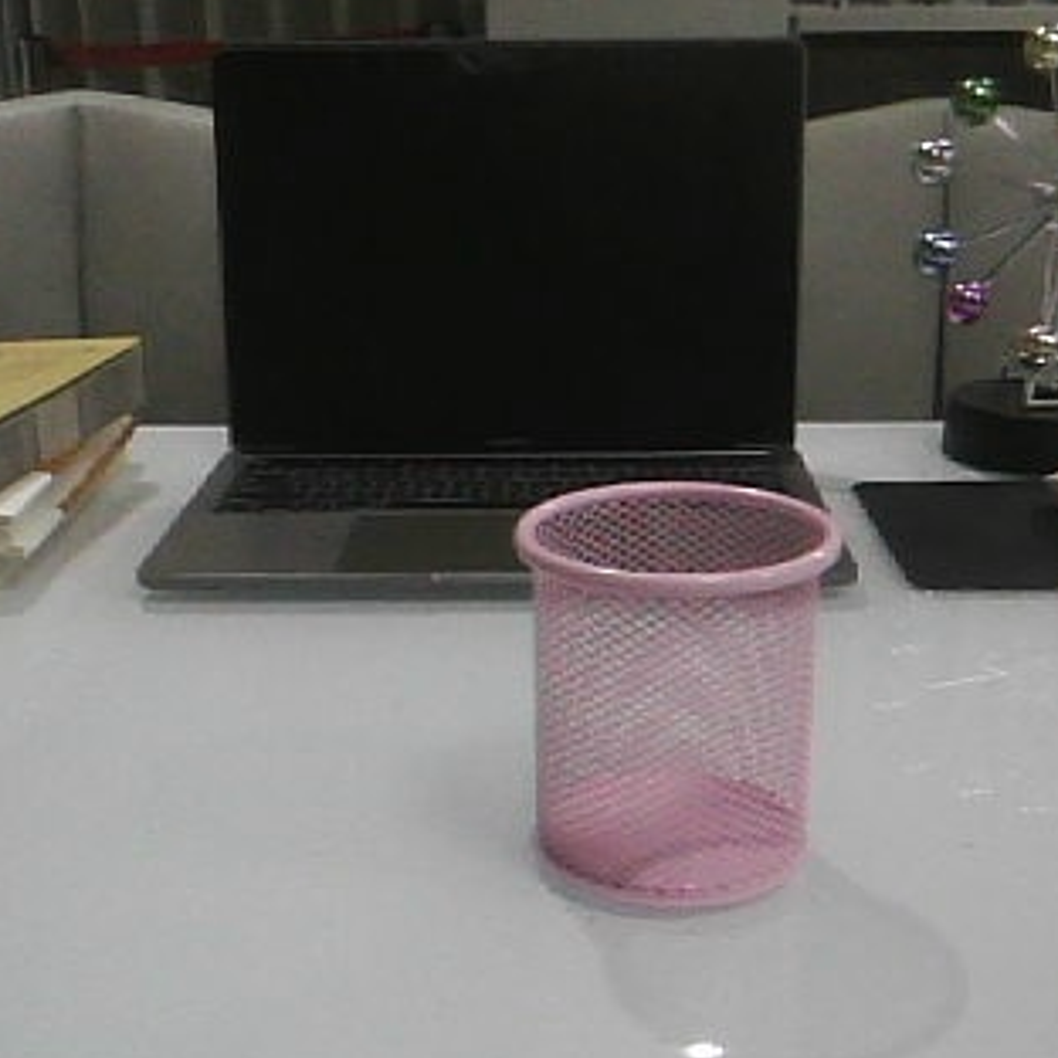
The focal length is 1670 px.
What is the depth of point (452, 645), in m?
0.662
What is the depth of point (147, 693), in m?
0.615
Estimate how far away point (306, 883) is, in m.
0.485
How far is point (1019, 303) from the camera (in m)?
1.114
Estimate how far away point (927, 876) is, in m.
0.483
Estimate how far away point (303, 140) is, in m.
0.853
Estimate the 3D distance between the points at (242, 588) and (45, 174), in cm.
69.9
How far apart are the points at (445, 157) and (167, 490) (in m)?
0.222
